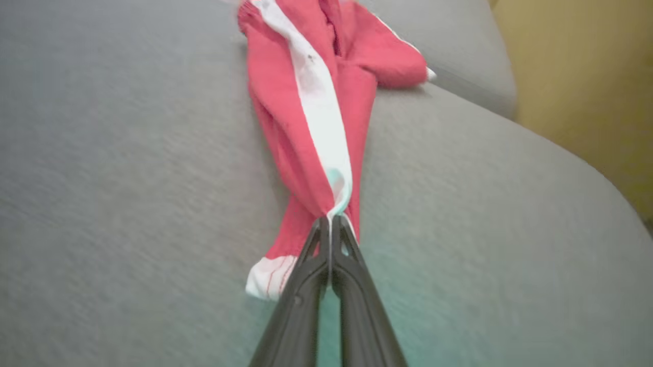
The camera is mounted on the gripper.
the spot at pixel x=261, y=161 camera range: 17 cm
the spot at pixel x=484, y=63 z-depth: 54 cm
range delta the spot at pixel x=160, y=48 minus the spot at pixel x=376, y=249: 5 cm
